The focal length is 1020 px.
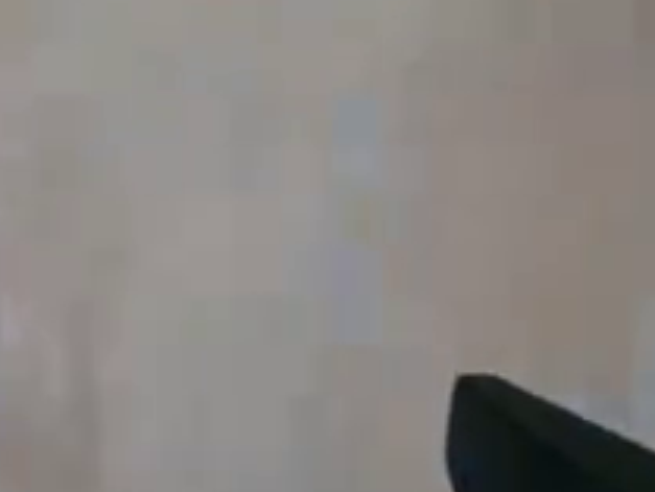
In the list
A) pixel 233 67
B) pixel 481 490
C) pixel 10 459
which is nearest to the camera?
pixel 481 490

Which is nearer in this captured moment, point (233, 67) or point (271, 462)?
point (271, 462)

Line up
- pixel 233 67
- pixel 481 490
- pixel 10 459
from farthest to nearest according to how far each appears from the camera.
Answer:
pixel 233 67, pixel 10 459, pixel 481 490

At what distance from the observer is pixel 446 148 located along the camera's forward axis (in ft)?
0.59

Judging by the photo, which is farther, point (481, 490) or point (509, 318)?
point (509, 318)

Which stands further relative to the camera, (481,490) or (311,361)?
(311,361)

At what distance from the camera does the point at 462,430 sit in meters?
0.11

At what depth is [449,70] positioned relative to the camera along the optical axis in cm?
18.7

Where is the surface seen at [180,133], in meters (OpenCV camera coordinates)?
(-0.026, -0.020, 0.178)

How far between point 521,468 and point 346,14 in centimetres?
11.6

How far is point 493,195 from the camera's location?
0.18 m

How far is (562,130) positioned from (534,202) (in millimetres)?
16

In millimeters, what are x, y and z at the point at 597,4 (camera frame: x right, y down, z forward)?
(47, -43, 196)

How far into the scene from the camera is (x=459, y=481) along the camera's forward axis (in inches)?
4.35

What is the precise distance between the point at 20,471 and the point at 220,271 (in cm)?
4.5

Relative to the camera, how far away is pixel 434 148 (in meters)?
0.18

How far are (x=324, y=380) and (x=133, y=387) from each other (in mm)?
29

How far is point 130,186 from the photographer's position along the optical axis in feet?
0.56

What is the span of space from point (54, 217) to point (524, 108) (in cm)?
8.3

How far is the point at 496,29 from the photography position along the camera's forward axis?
193mm

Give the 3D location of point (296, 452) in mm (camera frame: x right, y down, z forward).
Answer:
(-5, 31, 152)

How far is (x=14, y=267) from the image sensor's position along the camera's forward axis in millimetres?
164
